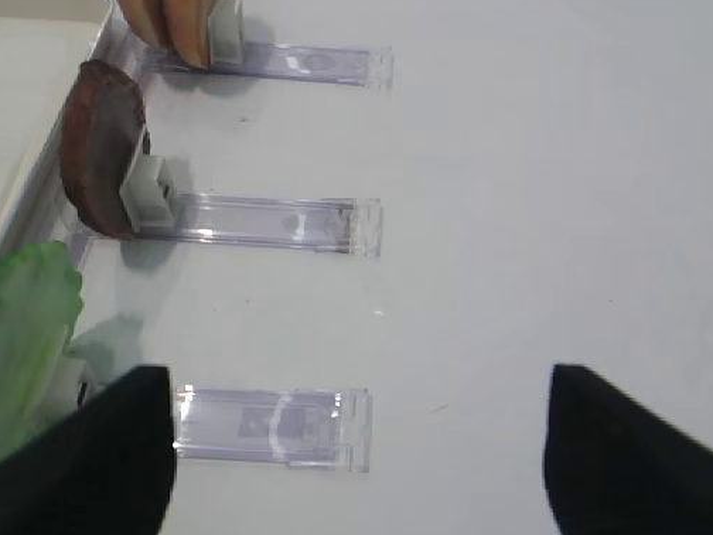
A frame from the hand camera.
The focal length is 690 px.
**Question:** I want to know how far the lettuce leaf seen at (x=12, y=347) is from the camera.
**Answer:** about 263 mm

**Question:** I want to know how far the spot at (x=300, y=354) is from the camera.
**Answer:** about 351 mm

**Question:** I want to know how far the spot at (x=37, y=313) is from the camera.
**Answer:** about 277 mm

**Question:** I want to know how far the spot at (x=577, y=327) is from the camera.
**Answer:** about 370 mm

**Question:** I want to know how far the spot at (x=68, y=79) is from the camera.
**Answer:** about 450 mm

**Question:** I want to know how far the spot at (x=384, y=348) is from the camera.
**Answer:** about 355 mm

